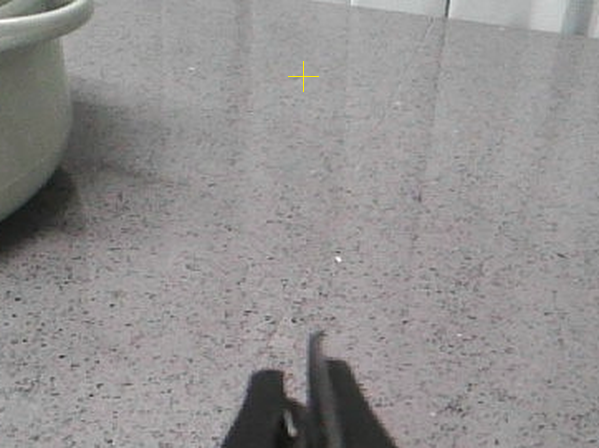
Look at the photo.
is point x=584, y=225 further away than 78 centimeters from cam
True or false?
false

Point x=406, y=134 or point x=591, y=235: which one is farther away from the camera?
point x=406, y=134

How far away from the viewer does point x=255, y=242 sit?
43.3 centimeters

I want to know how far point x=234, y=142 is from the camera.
52.8 centimeters

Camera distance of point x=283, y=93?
59.7 centimeters

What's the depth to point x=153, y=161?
50.1 centimeters

